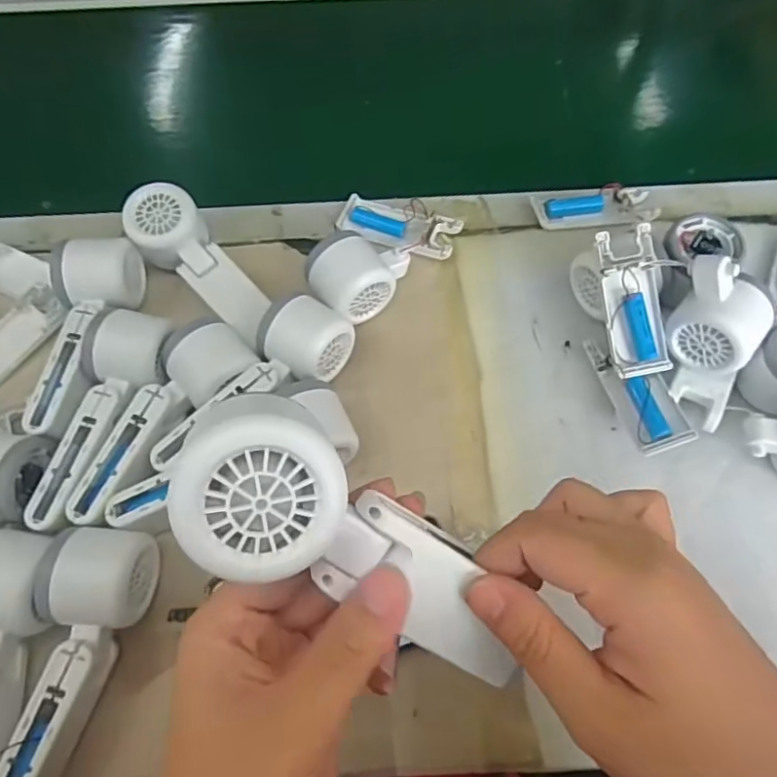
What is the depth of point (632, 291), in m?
0.41
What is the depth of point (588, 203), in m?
0.49
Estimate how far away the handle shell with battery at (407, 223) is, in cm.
49.8
